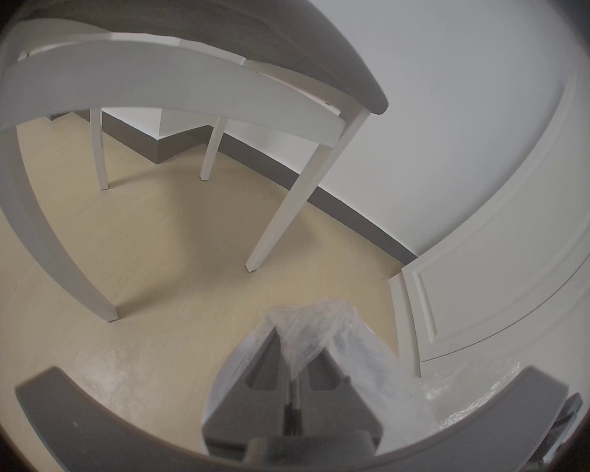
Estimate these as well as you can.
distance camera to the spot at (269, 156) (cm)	69.3
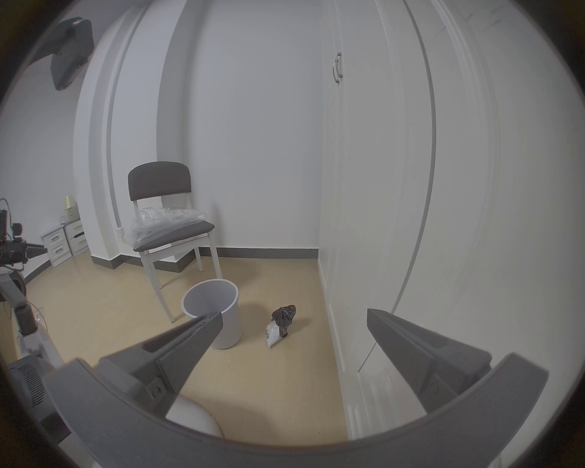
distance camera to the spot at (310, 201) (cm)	113.8
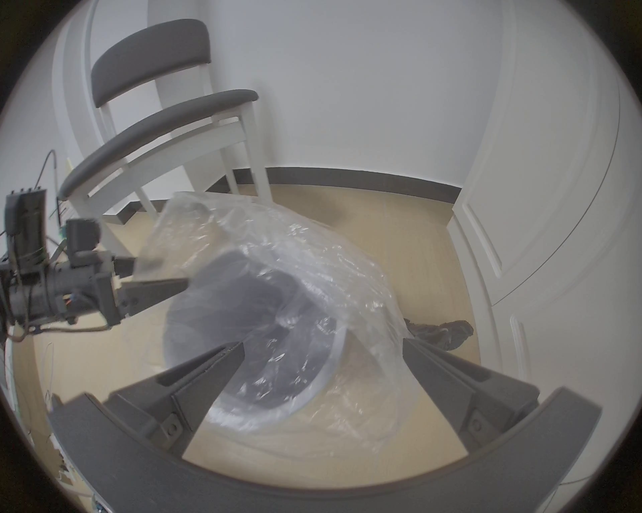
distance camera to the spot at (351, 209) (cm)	68.9
